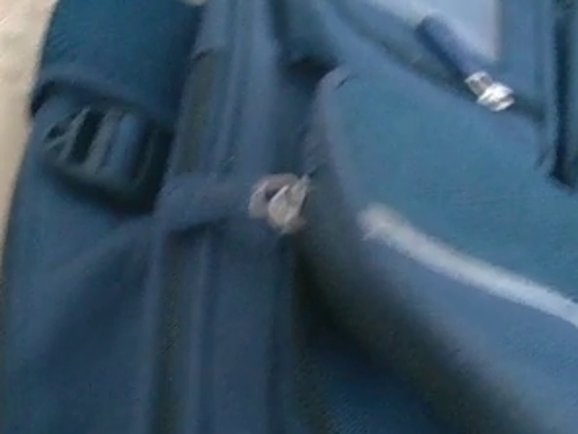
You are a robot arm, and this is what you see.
- So which is further, pixel 311,188 or pixel 264,153?
- Pixel 264,153
- What distance is pixel 305,186 from the camera at? Round it. Say it as you would aloud.
- Seventeen centimetres
- How far into the scene is pixel 463,178, counting from the camera? Round it. Say it as you would aloud.
- Twenty centimetres
- How far from the camera would you say pixel 98,0 is? Round it. Say it as you would aloud.
- Twenty-seven centimetres
- what depth is pixel 243,343 at
Round it. Say it as you would aloud.
- Seventeen centimetres
- What's the 3D distance pixel 264,153 to pixel 311,188? Round it. Say it as you would aloud.
- Five centimetres
- Camera distance of pixel 391,264? Round it. Say it as you would aloud.
- Fifteen centimetres
